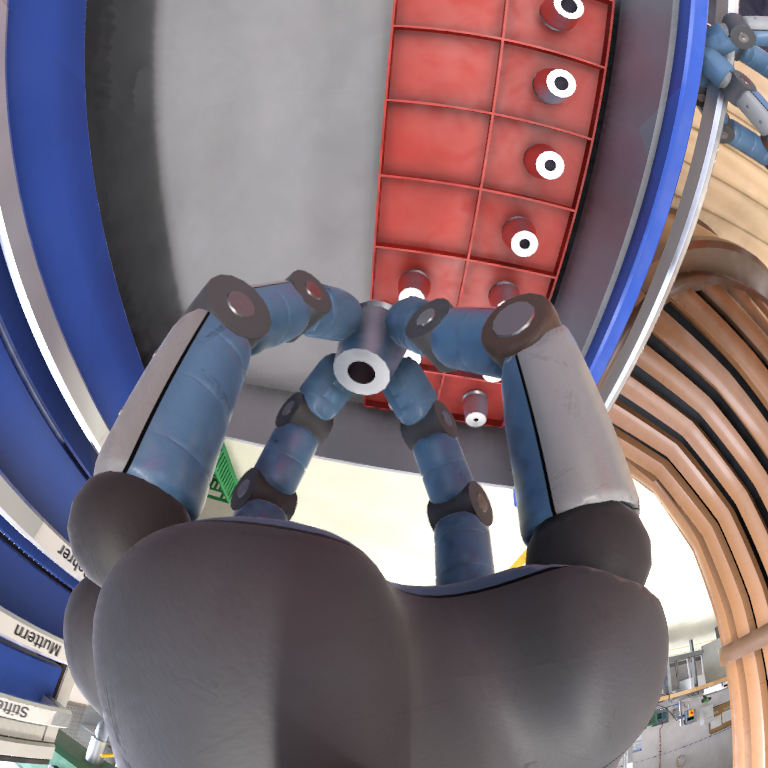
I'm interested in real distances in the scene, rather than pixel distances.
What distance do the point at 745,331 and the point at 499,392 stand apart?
43.6cm

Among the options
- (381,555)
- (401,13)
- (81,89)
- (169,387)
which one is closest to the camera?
(169,387)

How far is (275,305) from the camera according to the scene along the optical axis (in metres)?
0.10

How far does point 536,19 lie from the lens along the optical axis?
0.621 feet

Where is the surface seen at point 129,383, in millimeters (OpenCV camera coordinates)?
(-259, -1, 323)

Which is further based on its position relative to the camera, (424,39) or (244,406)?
(244,406)

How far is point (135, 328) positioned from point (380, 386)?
0.49 meters

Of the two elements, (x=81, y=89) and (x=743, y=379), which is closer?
(x=81, y=89)

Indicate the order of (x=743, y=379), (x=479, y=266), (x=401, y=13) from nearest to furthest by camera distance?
(x=401, y=13)
(x=479, y=266)
(x=743, y=379)

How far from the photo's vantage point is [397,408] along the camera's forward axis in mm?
170

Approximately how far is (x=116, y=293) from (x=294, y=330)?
0.28m

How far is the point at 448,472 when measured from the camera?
0.503 ft

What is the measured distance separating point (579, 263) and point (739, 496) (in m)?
0.48

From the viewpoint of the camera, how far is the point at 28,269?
0.15 meters

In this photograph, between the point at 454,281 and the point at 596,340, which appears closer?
the point at 596,340

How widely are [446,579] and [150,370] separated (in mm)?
117

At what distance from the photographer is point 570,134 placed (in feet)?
0.83

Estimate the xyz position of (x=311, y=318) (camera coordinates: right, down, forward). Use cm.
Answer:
(-2.5, -2.3, 12.8)

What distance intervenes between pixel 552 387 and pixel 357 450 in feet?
1.23

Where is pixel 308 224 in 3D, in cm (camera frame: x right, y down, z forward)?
(-7.5, -16.0, 35.0)

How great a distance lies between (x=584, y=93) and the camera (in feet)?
0.73

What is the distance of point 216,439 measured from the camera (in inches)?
2.72

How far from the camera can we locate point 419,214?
0.33 metres
